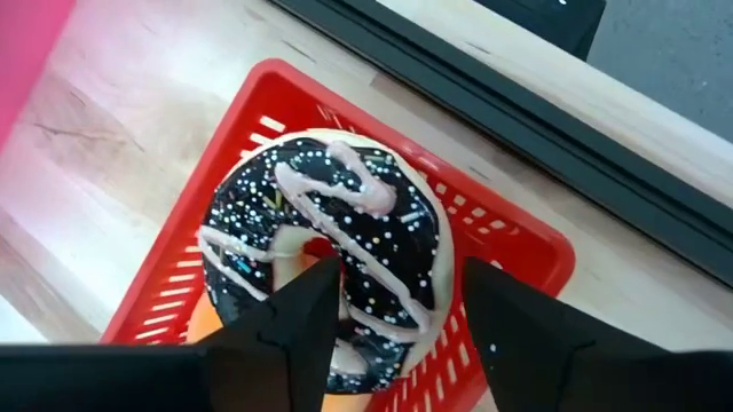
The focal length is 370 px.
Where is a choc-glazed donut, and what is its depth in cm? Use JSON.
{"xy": [322, 184], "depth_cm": 9.8}
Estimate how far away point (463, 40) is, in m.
0.155
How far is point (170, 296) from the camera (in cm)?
15.0
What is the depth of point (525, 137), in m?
0.142
